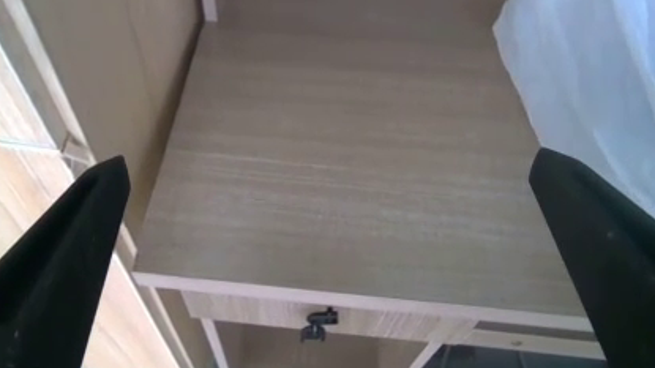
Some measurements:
point (2,52) camera distance (m)	0.26
depth at point (338,299) (m)	0.42
distance point (581,133) to point (436,195) (m)	0.13
point (262,292) depth (m)	0.42
point (262,292)–point (2,52) distance (m)	0.25
est. distance point (338,299) to point (603,242) (m)	0.33
